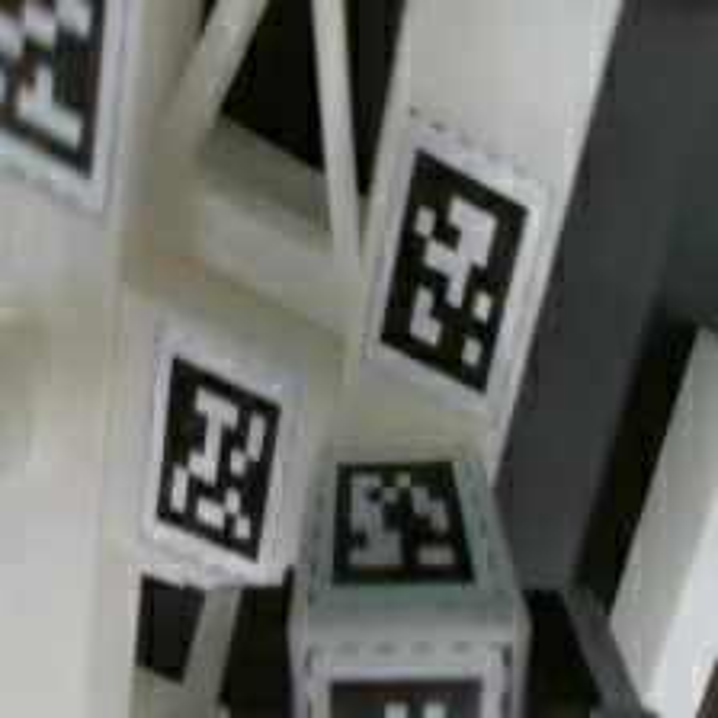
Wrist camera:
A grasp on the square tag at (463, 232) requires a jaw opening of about 0.025 m.
